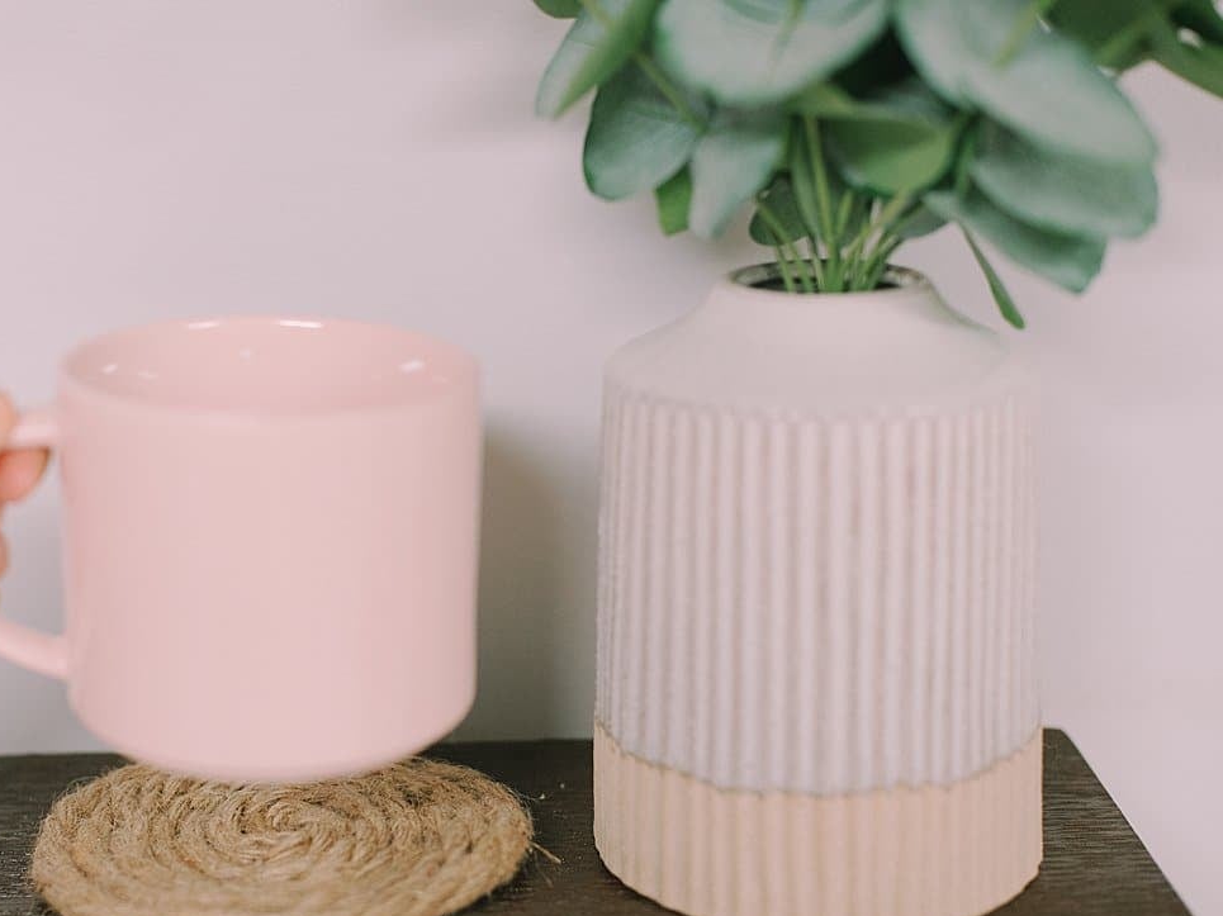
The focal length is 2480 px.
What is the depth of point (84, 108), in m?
0.66
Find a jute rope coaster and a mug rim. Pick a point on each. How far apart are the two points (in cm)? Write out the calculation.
Jute rope coaster: at (273, 859), depth ≈ 59.8 cm
Mug rim: at (266, 319), depth ≈ 57.9 cm
Gap across the image ≈ 12.9 cm
Depth gap = 59.8 − 57.9 = 1.9 cm
Total distance = √(gap across the image² + depth gap²) = √(12.9² + 1.9²) = 13.0 cm
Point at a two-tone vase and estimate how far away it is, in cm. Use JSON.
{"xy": [819, 613], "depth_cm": 54.9}
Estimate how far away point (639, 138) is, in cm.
57.3
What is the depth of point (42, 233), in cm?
66.5
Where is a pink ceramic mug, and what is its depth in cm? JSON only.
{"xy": [257, 542], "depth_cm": 50.4}
